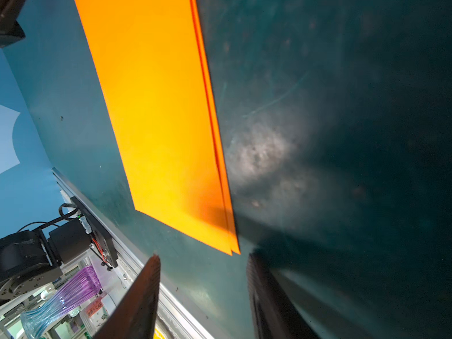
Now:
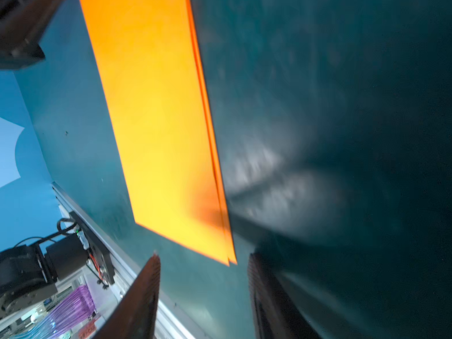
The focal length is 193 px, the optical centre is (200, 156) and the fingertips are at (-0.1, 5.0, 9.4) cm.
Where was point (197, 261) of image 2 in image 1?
[198, 248]
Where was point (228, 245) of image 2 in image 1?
[231, 237]
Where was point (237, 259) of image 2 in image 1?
[241, 250]
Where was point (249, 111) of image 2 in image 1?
[257, 91]
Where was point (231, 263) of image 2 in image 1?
[234, 253]
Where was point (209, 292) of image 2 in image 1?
[211, 277]
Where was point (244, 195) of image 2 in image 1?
[250, 186]
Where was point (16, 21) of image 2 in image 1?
out of view
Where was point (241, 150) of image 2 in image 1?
[247, 137]
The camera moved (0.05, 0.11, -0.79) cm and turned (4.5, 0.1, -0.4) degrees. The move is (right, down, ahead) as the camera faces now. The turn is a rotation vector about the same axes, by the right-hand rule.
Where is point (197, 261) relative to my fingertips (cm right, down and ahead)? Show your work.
Match in image 1: (198, 248)
Lens distortion: small
Corrected for the turn = (198, 248) rotated by (-4.5, -0.1, 0.4) degrees = (197, 267)
Disparity in y = 267 − 261 = 6 px, too small to triangulate
Estimated depth ≈ 13.3 cm
Right of the camera ≈ -0.2 cm
Down from the camera ≈ 6.8 cm
Offset = (right, down, depth) − fingertips = (-0.2, 6.8, 13.3) − (-0.1, 5.0, 9.4) = (-0.1, 1.8, 3.9) cm
Between the fingers? no
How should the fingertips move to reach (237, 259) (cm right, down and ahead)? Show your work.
Match in image 1: (241, 250)
Lens distortion: small
Corrected for the turn = (241, 250) rotated by (-4.5, -0.1, 0.4) degrees = (242, 270)
Disparity in y = 270 − 259 = 11 px
Pixels from centre = 270 − 156 = 114 px
Depth = (focal length × move down − pixels from centre × move ahead) ÷ disparity = (193 × 0.11 − 114 × (-0.79)) ÷ 11 = (21.23 − (-90.06)) ÷ 11 = 111.29 ÷ 11 = 10.1 cm
Right of the camera ≈ 2.0 cm
Down from the camera ≈ 5.1 cm
Offset = (right, down, depth) − fingertips = (2.0, 5.1, 10.1) − (-0.1, 5.0, 9.4) = (2.1, 0.1, 0.7) cm
Between the fingers? maybe
